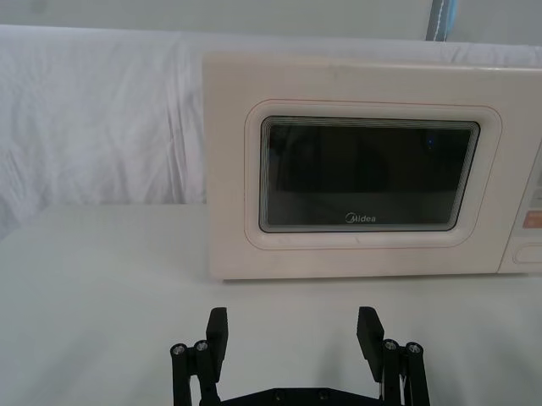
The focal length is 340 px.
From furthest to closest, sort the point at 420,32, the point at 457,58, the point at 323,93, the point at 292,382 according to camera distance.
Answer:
the point at 420,32
the point at 457,58
the point at 323,93
the point at 292,382

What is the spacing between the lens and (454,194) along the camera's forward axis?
0.369 metres

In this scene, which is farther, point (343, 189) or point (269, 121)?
point (343, 189)

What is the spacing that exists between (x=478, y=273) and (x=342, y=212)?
0.196 metres

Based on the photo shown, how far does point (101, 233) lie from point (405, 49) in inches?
24.78

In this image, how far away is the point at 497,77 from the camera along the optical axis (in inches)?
12.51

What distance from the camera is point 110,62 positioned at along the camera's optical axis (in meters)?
0.583

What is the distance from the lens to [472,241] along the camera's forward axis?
1.271ft

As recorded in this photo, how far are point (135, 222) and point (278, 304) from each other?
298 mm

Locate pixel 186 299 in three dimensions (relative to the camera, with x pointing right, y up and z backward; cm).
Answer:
(-9.7, -10.8, -37.4)

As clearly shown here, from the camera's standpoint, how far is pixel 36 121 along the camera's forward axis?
602 mm

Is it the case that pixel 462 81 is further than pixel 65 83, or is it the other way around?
pixel 65 83

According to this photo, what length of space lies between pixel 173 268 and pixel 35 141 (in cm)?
41.3

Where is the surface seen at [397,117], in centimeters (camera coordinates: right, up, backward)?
(12.1, 8.4, -32.5)

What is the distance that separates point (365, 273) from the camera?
0.392 meters

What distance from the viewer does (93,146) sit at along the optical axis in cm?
62.8

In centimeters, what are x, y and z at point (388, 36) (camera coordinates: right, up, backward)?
(29.3, 42.6, -84.9)

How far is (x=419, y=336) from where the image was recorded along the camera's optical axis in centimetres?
32.8

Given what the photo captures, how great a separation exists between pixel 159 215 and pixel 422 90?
44.0cm

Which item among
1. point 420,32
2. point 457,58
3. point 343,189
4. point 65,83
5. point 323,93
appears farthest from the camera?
point 420,32

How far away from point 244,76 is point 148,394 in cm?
27.9

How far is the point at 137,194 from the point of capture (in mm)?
671

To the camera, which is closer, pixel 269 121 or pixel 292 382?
pixel 292 382
